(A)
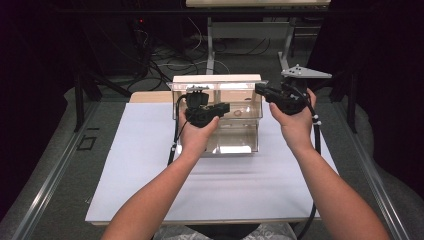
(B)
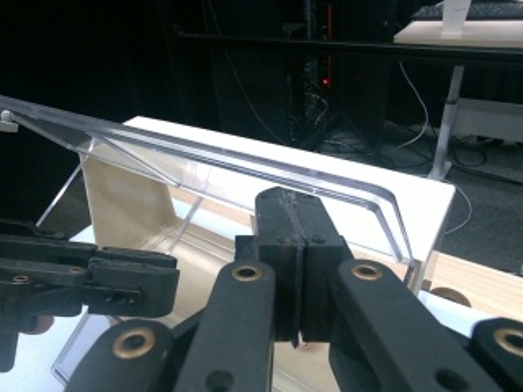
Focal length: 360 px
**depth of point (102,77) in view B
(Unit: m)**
roughly 1.02 m

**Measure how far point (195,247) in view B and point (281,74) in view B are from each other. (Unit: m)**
roughly 1.21 m

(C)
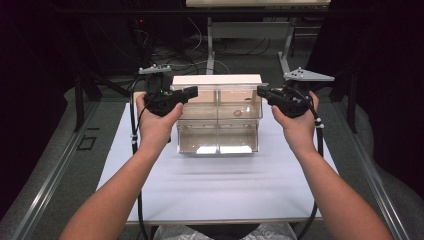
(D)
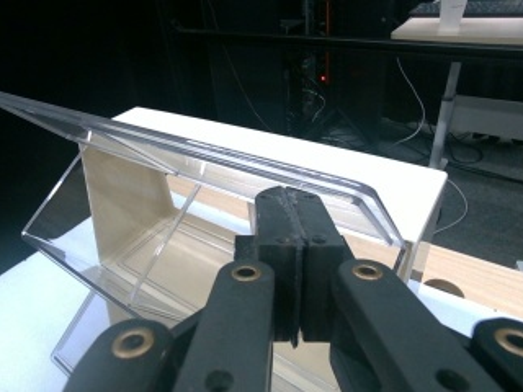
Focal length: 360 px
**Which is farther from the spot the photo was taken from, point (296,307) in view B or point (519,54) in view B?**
point (519,54) in view B

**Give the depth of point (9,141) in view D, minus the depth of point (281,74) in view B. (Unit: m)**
-0.62 m

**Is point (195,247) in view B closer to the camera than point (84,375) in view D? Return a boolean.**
false

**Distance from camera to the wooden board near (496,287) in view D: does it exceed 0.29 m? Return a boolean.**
true

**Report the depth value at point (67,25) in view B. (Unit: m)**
roughly 0.90 m

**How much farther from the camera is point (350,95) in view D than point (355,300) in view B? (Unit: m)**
1.72 m

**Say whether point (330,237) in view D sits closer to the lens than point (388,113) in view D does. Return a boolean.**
true

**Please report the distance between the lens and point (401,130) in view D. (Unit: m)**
roughly 1.99 m

